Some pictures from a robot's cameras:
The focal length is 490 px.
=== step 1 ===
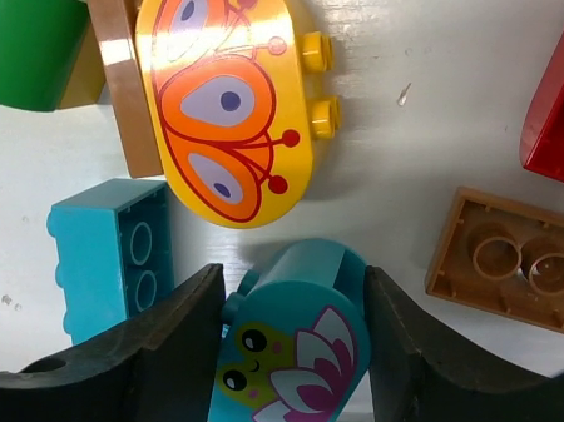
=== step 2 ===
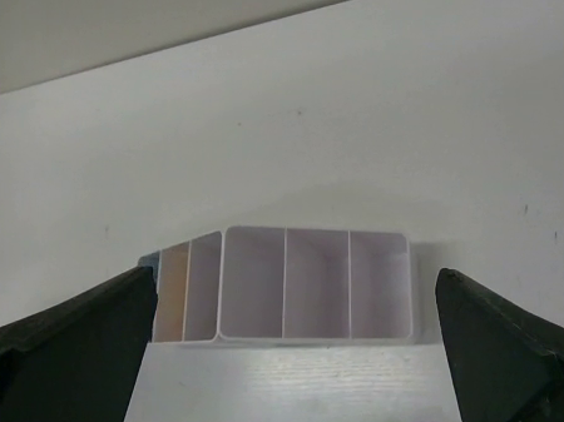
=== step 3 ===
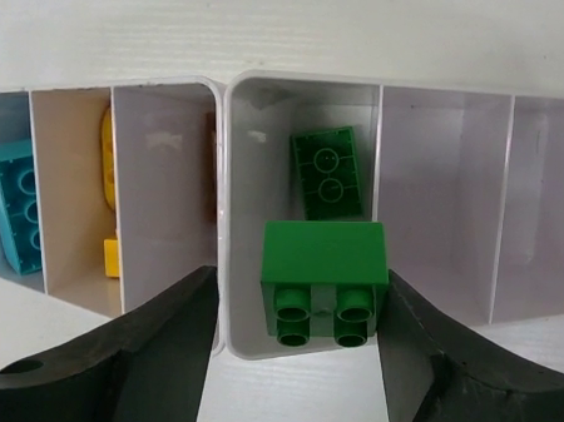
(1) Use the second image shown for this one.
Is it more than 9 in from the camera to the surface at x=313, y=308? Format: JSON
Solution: {"answer": true}
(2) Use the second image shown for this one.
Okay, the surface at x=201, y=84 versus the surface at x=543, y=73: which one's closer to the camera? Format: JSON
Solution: {"answer": "surface at x=543, y=73"}
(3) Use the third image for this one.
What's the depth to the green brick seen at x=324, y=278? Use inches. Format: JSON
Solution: {"answer_in": 5.0}
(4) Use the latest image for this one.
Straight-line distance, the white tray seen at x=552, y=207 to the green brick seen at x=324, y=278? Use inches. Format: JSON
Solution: {"answer_in": 7.1}
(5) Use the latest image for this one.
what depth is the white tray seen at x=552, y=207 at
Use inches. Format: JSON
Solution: {"answer_in": 9.8}
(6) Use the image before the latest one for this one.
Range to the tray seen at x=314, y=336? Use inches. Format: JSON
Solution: {"answer_in": 17.1}
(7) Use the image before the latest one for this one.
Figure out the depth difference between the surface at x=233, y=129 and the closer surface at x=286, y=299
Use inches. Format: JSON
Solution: {"answer_in": 8.8}
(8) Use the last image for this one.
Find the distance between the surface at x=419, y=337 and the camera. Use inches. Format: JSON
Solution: {"answer_in": 3.5}
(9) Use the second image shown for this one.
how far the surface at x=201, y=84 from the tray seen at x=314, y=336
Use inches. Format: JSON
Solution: {"answer_in": 15.6}
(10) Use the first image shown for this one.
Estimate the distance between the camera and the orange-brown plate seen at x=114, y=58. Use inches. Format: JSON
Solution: {"answer_in": 4.7}
